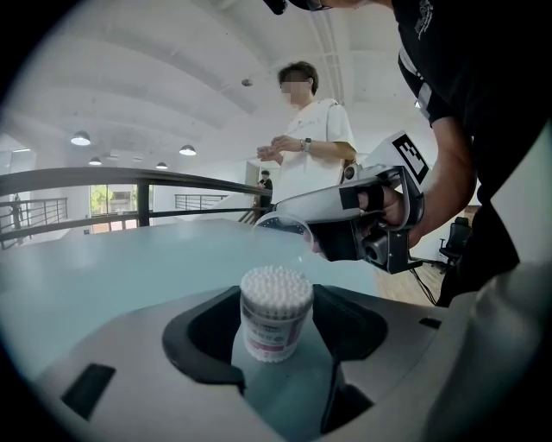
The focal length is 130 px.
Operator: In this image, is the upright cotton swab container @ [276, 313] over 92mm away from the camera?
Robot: no
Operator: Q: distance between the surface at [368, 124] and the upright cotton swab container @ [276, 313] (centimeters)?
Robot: 386.8cm
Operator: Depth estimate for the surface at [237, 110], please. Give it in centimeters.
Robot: 323.8cm
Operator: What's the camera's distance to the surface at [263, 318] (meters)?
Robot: 0.072m
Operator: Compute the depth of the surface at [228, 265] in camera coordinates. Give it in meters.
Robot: 0.270m
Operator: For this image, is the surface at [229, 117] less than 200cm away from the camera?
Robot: no
